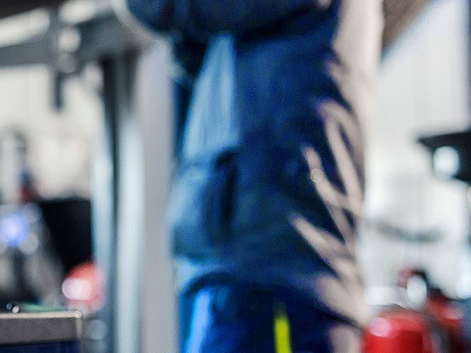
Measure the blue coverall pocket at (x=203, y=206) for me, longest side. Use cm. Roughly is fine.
roughly 16 cm
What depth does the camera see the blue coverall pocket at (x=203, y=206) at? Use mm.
roughly 2377 mm
